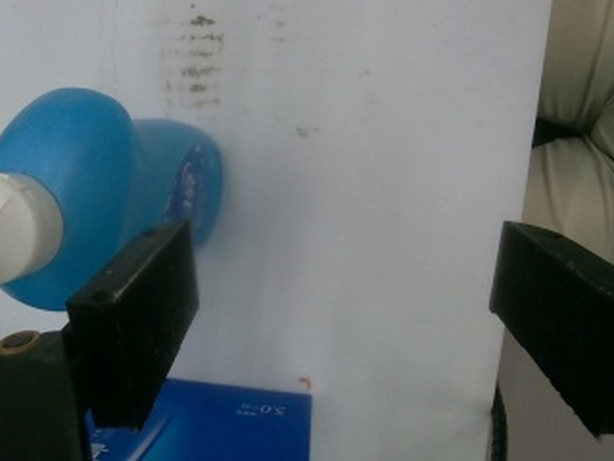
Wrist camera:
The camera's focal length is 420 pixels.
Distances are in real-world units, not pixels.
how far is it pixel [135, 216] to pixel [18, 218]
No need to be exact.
5 cm.
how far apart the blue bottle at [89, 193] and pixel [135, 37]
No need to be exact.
20 cm.
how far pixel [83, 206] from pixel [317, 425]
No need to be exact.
26 cm.
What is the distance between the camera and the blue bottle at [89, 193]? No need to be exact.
14 cm.
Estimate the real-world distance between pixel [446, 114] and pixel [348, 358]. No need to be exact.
19 cm.
